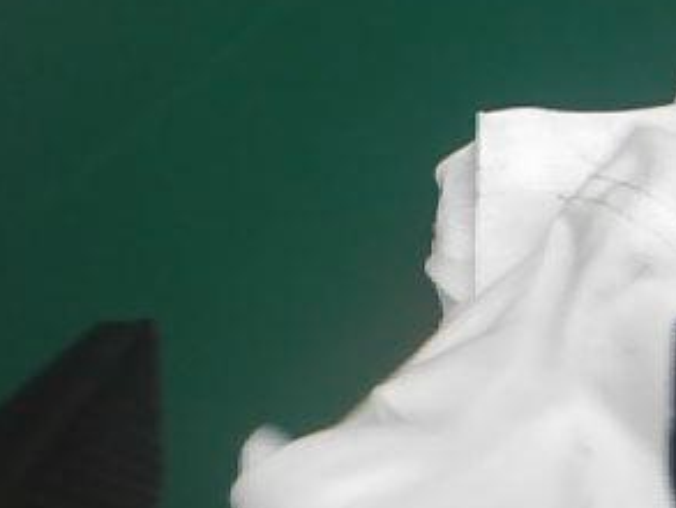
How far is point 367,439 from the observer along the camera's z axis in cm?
28.1

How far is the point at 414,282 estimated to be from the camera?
0.309 metres

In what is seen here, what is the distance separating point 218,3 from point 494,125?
134 mm

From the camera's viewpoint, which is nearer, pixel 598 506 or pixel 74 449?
pixel 74 449

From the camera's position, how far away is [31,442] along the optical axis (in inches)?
3.79

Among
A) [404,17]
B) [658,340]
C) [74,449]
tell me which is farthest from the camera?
[404,17]

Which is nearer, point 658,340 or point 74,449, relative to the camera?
point 74,449

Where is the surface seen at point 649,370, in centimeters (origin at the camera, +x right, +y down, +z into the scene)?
(6.8, 2.5, 25.2)

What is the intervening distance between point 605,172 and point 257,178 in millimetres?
119

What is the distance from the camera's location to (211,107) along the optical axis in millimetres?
376

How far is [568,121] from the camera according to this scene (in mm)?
292

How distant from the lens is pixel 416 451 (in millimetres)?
274

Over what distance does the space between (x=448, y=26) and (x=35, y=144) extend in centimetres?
17.0

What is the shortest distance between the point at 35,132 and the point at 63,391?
0.335 meters

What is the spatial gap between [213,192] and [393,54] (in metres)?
0.073

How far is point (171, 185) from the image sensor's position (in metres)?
0.373

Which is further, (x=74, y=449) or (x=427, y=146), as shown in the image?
(x=427, y=146)

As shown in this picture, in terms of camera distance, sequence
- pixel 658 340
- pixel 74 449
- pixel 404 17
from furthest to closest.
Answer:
pixel 404 17 → pixel 658 340 → pixel 74 449

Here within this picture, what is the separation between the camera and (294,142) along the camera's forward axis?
350mm

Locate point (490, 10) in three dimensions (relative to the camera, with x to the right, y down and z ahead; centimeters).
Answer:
(4.4, -7.1, 32.5)

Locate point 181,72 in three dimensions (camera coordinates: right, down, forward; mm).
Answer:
(-54, -62, 390)

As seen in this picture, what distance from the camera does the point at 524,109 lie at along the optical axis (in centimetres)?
29.9

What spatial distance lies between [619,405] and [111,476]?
0.551 ft
